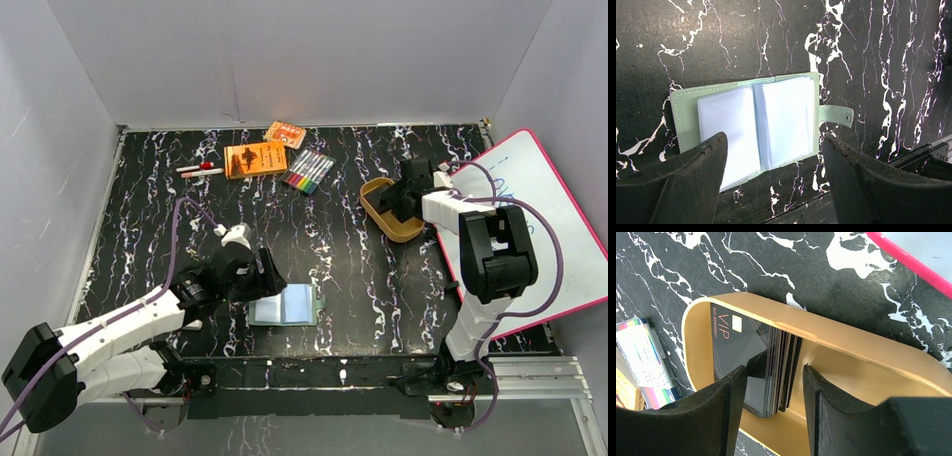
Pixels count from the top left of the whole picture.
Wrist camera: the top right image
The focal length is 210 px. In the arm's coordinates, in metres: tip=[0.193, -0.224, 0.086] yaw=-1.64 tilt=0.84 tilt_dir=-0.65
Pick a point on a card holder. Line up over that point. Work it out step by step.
Card holder: at (743, 115)
Going straight down, the gripper lands at: (740, 119)
Error right in the image ≈ 0.003 m
Error up in the image ≈ 0.003 m
Image right, in the arm's axes = (cos(yaw), sin(yaw)) = (cos(-1.64), sin(-1.64)) = (-0.069, -0.998)
Image up, in the arm's axes = (-sin(yaw), cos(yaw)) = (0.998, -0.069)
Move = error right * image right + error up * image up = 0.003 * (-0.069, -0.998) + 0.003 * (0.998, -0.069) = (0.003, -0.003) m
Goal = tip + move = (0.193, -0.224) + (0.003, -0.003) = (0.196, -0.227) m
Length of the move = sqrt(0.003^2 + (-0.003)^2) = 0.004 m
Lined up already (within 0.02 m)? 0.004 < 0.02, so yes
